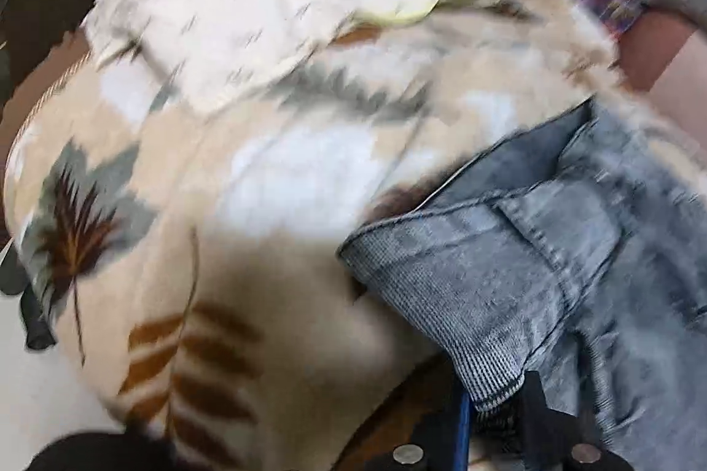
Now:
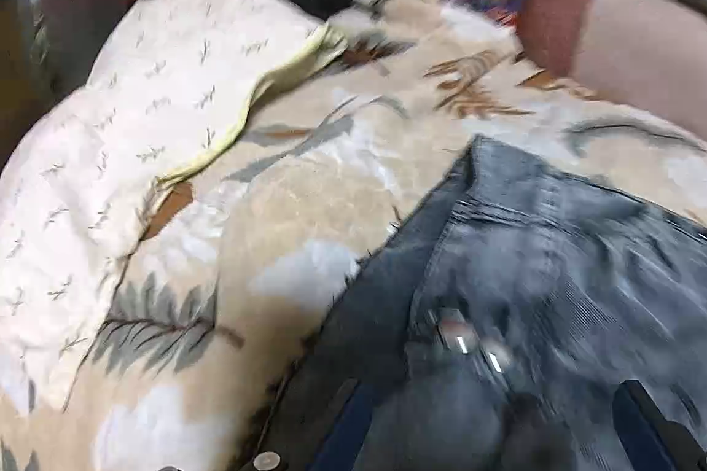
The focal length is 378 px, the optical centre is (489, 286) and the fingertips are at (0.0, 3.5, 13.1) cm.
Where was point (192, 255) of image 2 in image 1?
[381, 72]
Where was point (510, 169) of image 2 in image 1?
[609, 126]
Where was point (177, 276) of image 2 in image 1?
[367, 77]
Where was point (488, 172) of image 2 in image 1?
[598, 120]
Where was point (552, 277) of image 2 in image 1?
[626, 204]
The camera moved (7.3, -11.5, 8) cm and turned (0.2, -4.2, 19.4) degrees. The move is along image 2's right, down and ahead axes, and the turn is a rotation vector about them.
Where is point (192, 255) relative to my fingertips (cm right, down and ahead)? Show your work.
Match in image 1: (381, 72)
Lens distortion: too large to triangulate
Depth ≈ 18.9 cm
Right of the camera ≈ -19.3 cm
Down from the camera ≈ -2.0 cm
From the fingertips = (right, down, depth) - fingertips = (-19.3, -2.0, 18.9) - (0.0, 3.5, 13.1) = (-19.3, -5.5, 5.8) cm
If I closed now, would that point be between the fingertips? no
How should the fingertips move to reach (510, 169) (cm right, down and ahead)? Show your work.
Match in image 1: (609, 126)
Lens distortion: too large to triangulate
Depth ≈ 26.6 cm
Right of the camera ≈ 1.5 cm
Down from the camera ≈ -8.5 cm
From the fingertips = (right, down, depth) - fingertips = (1.5, -8.5, 26.6) - (0.0, 3.5, 13.1) = (1.5, -12.0, 13.5) cm
If I closed now, would that point be between the fingertips? no
